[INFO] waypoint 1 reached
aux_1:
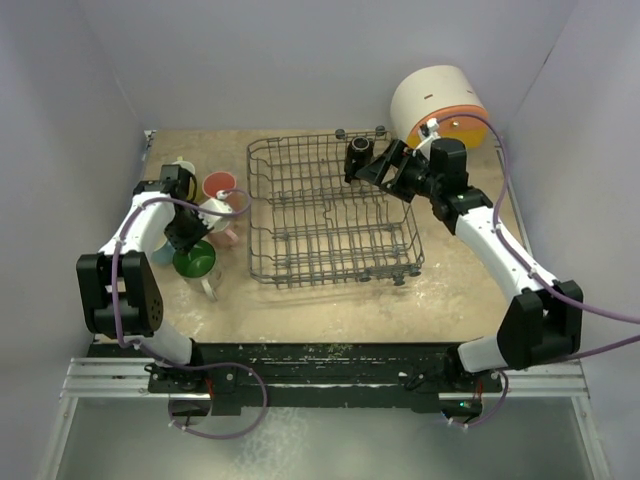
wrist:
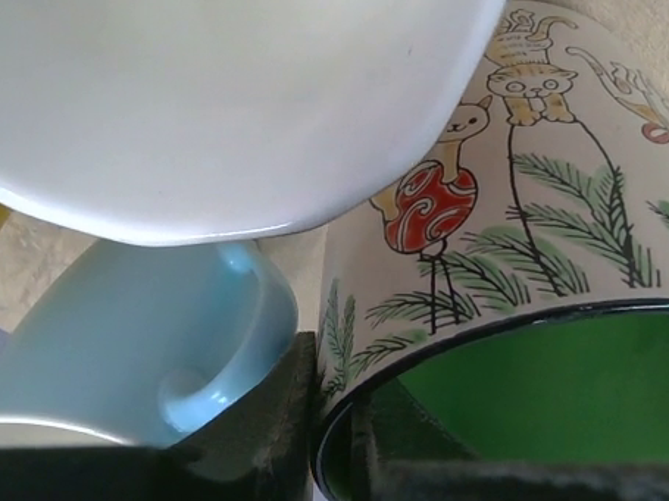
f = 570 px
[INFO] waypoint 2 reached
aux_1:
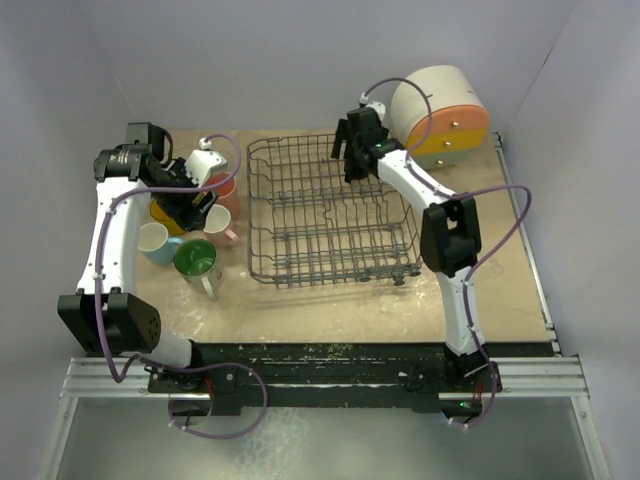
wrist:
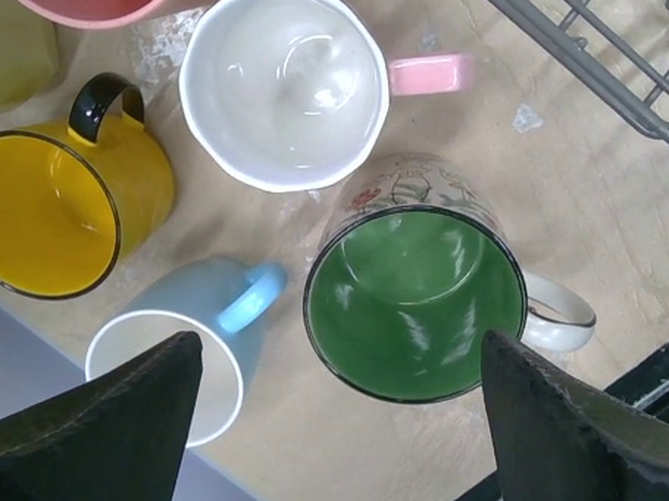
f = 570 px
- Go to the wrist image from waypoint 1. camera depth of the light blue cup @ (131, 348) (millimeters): 164
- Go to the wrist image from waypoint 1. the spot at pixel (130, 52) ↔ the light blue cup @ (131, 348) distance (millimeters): 89
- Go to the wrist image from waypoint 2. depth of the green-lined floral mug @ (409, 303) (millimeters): 367
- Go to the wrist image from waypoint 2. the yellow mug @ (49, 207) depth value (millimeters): 361
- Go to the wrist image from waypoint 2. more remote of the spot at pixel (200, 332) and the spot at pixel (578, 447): spot at pixel (200, 332)
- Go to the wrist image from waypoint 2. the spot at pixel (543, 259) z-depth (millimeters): 358
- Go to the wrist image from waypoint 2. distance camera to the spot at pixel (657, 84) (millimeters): 303
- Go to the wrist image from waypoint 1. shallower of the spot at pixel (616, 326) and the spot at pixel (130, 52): spot at pixel (130, 52)
